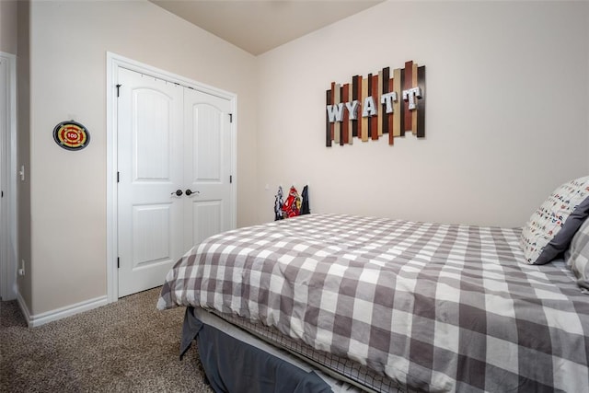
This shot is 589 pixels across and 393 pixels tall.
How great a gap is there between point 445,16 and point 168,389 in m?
3.28

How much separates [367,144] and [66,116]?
2.59 meters

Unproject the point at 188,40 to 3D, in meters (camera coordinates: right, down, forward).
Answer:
(-1.15, -1.68, 2.84)

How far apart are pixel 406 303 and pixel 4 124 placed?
127 inches

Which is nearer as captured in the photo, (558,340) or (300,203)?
(558,340)

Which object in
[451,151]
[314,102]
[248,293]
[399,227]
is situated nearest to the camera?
[248,293]

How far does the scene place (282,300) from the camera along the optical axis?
1004 mm

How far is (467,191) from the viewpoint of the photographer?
217 centimetres

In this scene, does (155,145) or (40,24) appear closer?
(40,24)

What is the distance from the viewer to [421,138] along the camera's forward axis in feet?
7.73

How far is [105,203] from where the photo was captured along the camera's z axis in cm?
226

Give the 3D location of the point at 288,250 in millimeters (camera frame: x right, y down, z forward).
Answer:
(-26, 235, 1137)

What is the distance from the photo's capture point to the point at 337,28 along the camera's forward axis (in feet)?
9.37

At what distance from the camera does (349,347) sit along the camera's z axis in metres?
0.84

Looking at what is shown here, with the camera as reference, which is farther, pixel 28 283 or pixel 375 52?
pixel 375 52

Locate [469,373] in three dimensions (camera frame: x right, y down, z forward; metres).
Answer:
(0.46, 0.46, 0.69)

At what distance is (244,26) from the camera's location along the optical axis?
2.92 metres

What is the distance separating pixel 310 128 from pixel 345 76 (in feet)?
2.17

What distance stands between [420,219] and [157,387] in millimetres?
2253

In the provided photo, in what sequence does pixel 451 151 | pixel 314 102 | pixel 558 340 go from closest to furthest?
1. pixel 558 340
2. pixel 451 151
3. pixel 314 102

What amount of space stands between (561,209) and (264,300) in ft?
4.15

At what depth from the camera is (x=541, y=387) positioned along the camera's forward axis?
623 millimetres

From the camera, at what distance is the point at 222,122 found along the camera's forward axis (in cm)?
319
